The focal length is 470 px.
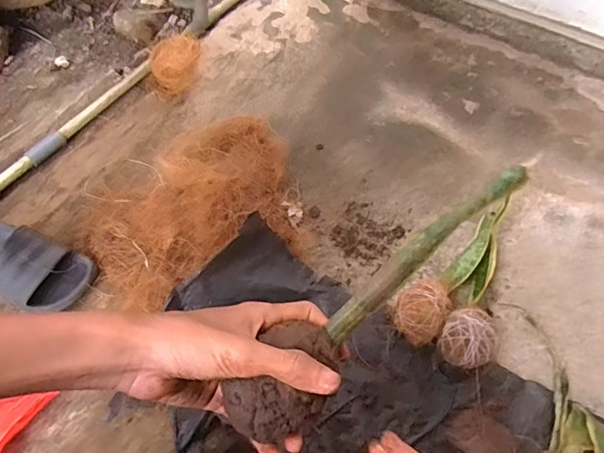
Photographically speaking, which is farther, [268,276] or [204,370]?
[268,276]

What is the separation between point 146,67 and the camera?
3.027 ft

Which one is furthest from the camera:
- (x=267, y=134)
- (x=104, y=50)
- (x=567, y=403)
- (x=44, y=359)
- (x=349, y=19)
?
(x=349, y=19)

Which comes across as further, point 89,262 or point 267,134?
point 267,134

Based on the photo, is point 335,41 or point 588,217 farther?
point 335,41

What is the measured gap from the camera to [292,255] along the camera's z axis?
0.735 m

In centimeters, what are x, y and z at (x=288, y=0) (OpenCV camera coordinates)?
(-3.4, -54.3, 112.9)

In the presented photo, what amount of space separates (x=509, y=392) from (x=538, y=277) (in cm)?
19.9

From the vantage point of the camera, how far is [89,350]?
0.826ft

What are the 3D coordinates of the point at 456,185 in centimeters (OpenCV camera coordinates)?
(26.9, -7.3, 87.3)

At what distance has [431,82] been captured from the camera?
39.61 inches

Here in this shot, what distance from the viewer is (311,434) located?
0.615 metres

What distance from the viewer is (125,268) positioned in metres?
0.690

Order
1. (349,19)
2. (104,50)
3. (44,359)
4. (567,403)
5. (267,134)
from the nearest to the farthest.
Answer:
1. (44,359)
2. (567,403)
3. (267,134)
4. (104,50)
5. (349,19)

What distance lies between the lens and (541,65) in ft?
3.537

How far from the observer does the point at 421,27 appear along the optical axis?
1.112 meters

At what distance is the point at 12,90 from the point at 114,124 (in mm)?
255

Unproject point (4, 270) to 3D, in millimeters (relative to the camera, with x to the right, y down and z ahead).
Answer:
(-416, 62, 621)

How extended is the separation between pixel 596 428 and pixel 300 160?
0.560 m

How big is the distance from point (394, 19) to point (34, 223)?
0.900 metres

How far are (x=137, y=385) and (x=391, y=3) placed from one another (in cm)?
113.3

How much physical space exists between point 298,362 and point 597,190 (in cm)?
83.3

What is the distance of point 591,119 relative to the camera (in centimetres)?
101.0
